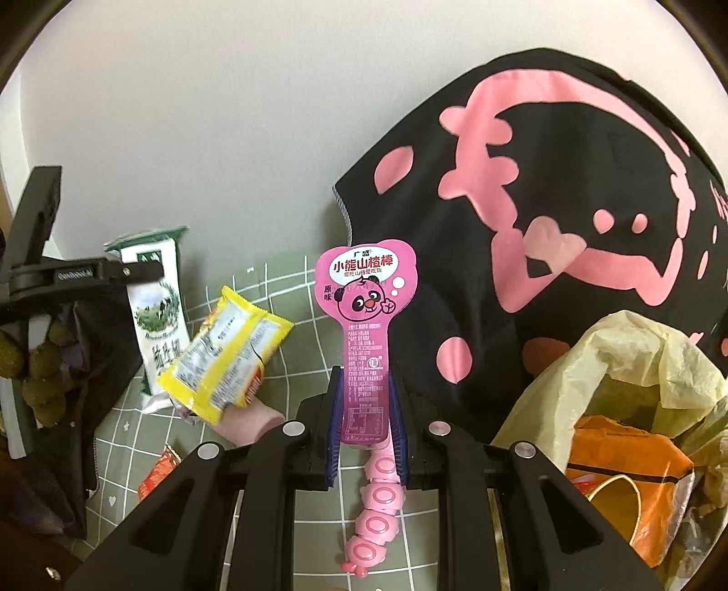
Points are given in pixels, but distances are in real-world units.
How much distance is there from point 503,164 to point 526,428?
0.195 m

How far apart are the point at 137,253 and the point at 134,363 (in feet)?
0.651

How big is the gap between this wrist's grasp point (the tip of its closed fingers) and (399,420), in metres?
0.044

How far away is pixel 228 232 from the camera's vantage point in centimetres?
28.7

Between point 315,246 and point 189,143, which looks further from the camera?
point 315,246

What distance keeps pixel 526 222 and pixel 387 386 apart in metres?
0.177

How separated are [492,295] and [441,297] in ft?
0.149

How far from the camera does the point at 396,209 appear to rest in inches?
7.69

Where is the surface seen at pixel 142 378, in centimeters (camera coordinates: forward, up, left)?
(27.7, -9.6, 29.2)

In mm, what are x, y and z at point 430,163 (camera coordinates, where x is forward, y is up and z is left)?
(183, 103, -49)

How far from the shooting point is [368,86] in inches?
7.67

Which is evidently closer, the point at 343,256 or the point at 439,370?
the point at 343,256

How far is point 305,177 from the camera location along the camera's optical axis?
25.3 centimetres

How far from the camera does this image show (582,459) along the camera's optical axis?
0.450ft

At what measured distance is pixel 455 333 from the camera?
0.694 feet

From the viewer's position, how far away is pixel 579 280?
7.53 inches

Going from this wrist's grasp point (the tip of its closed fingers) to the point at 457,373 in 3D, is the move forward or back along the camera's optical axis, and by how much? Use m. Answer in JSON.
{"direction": "forward", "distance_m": 0.077}

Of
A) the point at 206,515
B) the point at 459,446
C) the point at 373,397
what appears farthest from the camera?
the point at 373,397

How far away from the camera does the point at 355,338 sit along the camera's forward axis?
0.409 feet

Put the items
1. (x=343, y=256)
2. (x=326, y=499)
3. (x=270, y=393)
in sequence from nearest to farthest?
(x=343, y=256) < (x=326, y=499) < (x=270, y=393)

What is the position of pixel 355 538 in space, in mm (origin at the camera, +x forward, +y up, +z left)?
(157, -174, 6)

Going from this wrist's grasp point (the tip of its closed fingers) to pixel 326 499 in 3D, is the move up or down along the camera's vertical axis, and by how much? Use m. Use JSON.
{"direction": "down", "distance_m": 0.128}

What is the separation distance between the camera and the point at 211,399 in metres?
0.201

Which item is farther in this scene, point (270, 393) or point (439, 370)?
point (270, 393)

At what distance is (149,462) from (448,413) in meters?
0.308

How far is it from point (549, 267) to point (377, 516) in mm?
231

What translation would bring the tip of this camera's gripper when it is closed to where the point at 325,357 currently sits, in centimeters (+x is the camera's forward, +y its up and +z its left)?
(13.4, -1.3, 3.8)
